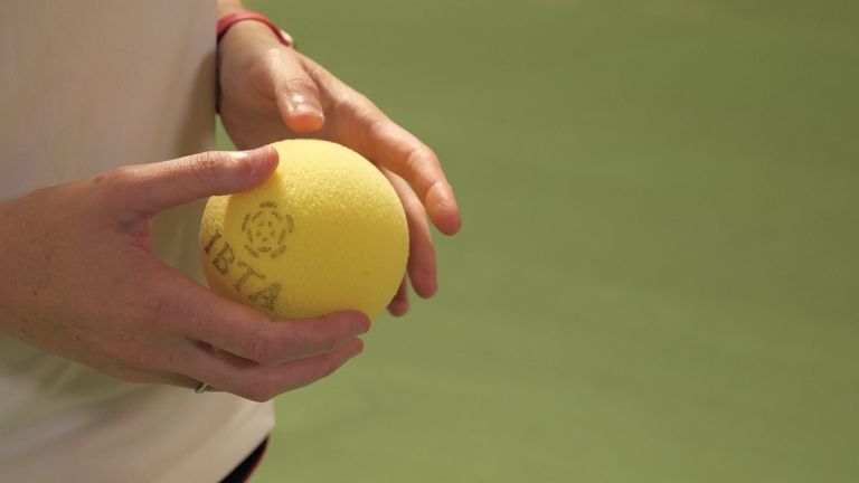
the yellow foam ball breadth: 8.8cm.
